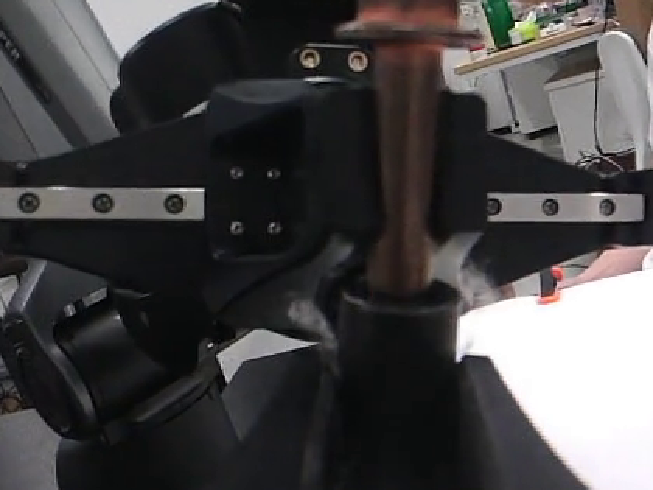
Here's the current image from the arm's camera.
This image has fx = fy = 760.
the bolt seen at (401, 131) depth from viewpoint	10 centimeters
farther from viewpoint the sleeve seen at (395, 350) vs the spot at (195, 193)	the spot at (195, 193)
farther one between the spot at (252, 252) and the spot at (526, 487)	the spot at (252, 252)
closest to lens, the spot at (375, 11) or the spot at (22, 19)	the spot at (375, 11)
